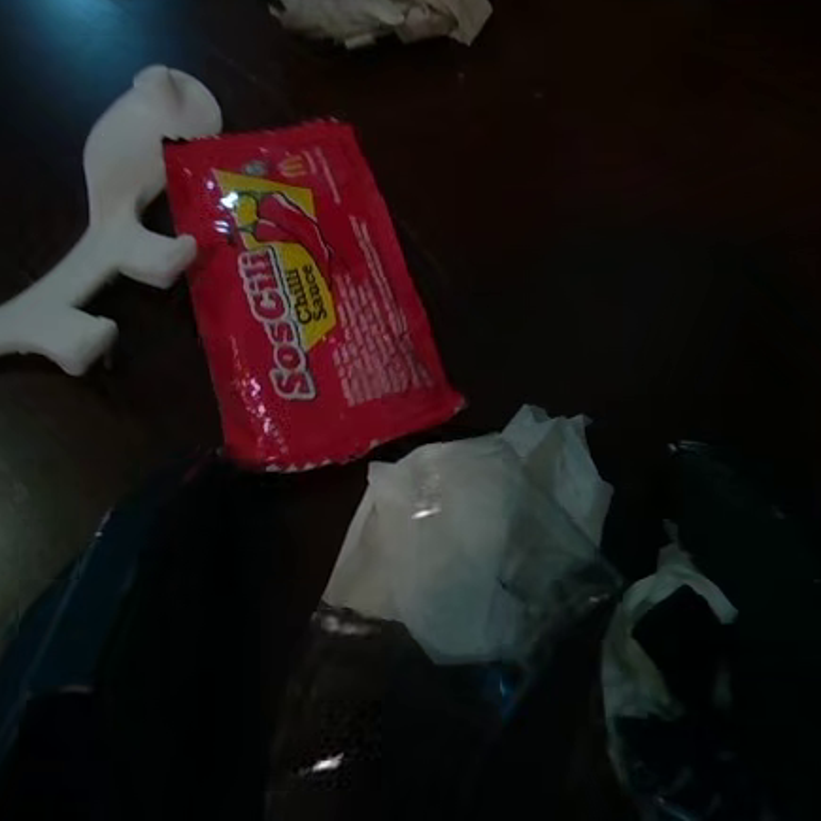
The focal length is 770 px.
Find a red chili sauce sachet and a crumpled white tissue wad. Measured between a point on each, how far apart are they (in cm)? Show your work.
Red chili sauce sachet: pixel (308, 295), depth ~ 11.5 cm
Crumpled white tissue wad: pixel (478, 536), depth ~ 9.3 cm
Gap across the image ~ 3.9 cm
Depth gap = 11.5 - 9.3 = 2.2 cm
Straight-line distance = sqrt(gap across the image**2 + depth gap**2) = sqrt(3.9**2 + 2.2**2) = 4.5 cm
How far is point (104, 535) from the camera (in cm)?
7.7
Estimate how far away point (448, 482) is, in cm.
9.7
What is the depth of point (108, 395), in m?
0.114
